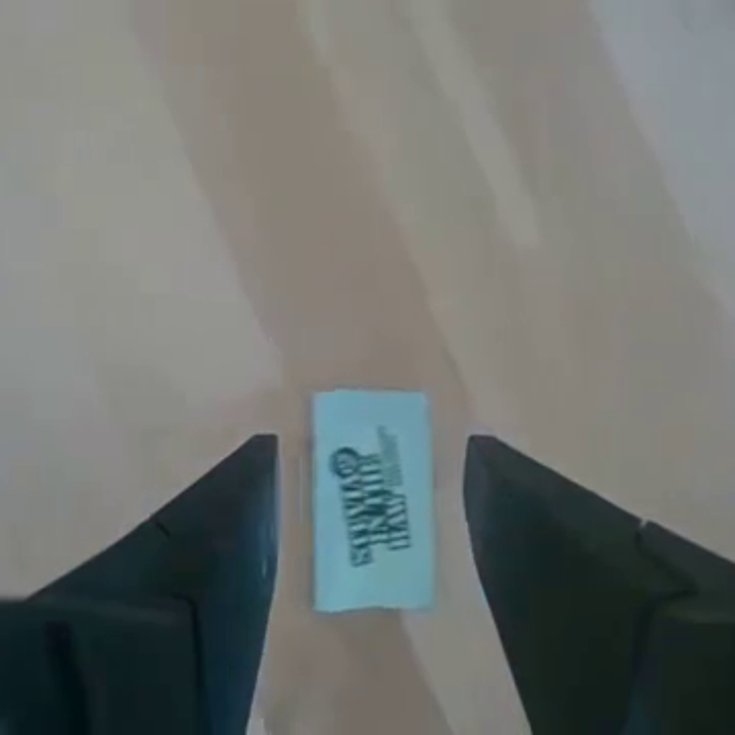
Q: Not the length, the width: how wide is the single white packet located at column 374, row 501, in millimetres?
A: 35 millimetres
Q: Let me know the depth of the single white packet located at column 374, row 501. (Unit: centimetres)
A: 19.1 centimetres
